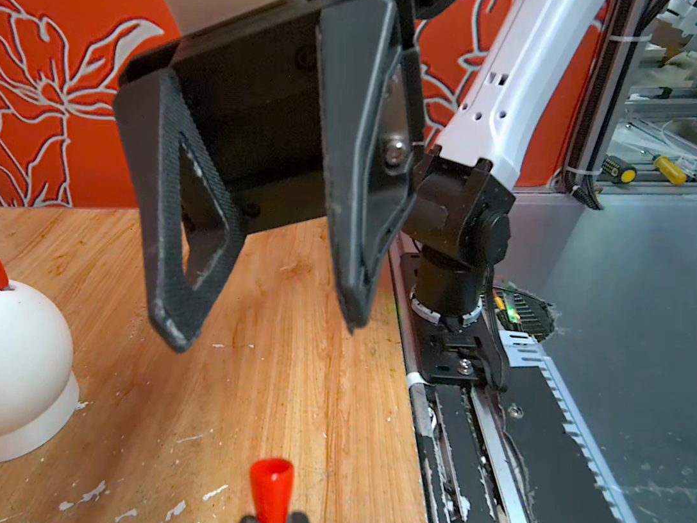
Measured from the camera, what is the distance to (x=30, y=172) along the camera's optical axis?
0.716 metres

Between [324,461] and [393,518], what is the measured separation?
5.9 centimetres

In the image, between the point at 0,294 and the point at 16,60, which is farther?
the point at 16,60

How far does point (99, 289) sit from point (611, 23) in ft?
2.402

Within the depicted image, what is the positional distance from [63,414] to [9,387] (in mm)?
64

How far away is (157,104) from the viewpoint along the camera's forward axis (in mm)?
125

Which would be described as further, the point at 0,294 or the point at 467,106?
the point at 467,106

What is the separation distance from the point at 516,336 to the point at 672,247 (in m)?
0.290

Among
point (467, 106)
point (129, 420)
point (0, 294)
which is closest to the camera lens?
point (0, 294)

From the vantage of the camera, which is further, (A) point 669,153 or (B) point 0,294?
(A) point 669,153

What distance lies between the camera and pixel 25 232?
0.588 metres

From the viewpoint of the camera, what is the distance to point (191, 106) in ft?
0.483

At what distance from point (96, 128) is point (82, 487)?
59.7cm

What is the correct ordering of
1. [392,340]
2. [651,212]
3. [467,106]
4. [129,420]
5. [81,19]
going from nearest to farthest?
[129,420] → [467,106] → [392,340] → [81,19] → [651,212]

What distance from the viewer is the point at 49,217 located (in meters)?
0.633

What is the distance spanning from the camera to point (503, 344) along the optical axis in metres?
0.444

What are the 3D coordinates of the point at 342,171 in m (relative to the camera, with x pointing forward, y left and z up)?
(0.106, 0.003, 0.020)

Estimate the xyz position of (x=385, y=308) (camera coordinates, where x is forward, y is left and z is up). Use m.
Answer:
(0.479, -0.035, -0.049)

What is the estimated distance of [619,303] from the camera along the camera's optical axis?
51.3cm

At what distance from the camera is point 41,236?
0.581 meters

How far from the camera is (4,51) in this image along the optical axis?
2.042 feet

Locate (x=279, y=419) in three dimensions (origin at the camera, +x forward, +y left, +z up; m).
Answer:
(0.349, 0.059, -0.124)

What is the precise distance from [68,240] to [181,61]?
0.565 m
